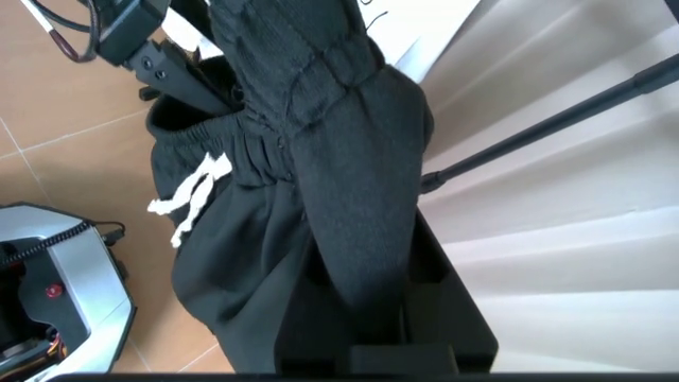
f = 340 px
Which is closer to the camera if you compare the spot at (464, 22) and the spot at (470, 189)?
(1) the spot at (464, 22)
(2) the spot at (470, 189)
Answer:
(1)
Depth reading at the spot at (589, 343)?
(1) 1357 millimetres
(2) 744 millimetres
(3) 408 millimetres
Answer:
(2)
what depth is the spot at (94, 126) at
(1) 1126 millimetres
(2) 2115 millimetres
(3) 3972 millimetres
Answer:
(1)
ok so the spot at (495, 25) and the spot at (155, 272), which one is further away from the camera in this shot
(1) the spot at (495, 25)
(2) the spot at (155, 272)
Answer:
(2)
